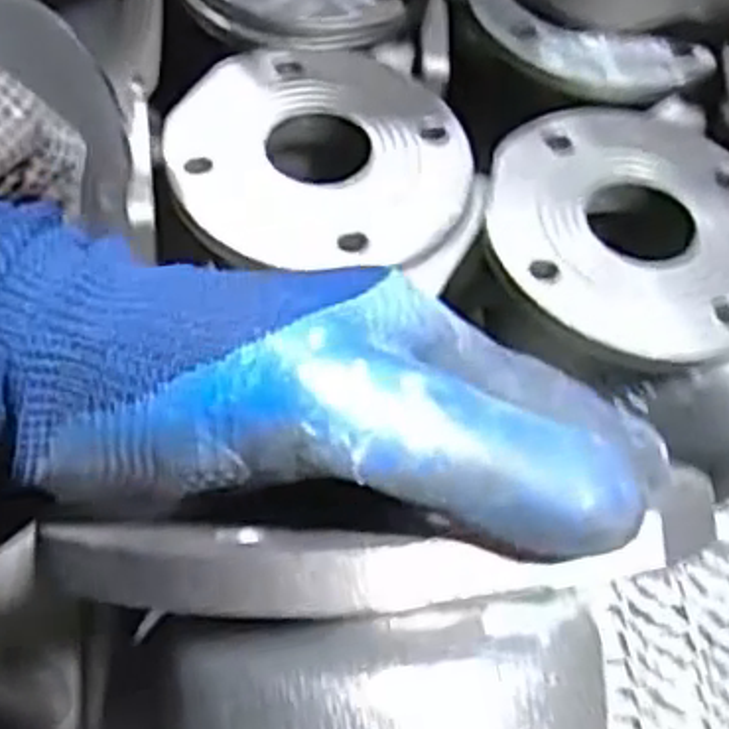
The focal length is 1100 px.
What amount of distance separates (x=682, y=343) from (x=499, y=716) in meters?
0.369

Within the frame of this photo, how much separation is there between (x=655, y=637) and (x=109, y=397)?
1.174 feet

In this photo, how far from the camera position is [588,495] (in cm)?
22.1

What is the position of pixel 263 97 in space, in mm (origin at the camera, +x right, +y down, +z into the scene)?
(-62, -162, 652)

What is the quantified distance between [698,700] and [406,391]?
0.339 metres

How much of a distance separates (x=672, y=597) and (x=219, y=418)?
0.359 m

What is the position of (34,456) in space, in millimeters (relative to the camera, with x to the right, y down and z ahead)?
(-68, 19, 226)

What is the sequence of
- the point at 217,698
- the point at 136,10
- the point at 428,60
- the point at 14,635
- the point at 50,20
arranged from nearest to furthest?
1. the point at 217,698
2. the point at 50,20
3. the point at 136,10
4. the point at 14,635
5. the point at 428,60

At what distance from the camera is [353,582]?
0.739ft

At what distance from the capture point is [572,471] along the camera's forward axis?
22.1 centimetres

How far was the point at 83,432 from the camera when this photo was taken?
0.715 ft

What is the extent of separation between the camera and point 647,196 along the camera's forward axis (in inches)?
25.34

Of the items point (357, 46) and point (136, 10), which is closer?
point (136, 10)

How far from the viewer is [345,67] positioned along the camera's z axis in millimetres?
684

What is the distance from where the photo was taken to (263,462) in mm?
211

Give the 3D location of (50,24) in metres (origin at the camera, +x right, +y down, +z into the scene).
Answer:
(-0.099, -0.107, 0.331)

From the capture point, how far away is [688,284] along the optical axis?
608 millimetres

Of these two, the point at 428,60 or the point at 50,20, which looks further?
the point at 428,60

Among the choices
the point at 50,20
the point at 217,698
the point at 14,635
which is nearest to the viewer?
the point at 217,698

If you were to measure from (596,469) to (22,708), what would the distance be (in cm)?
47.8

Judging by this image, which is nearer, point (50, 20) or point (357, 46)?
point (50, 20)

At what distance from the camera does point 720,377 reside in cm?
62.9

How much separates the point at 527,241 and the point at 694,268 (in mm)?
91
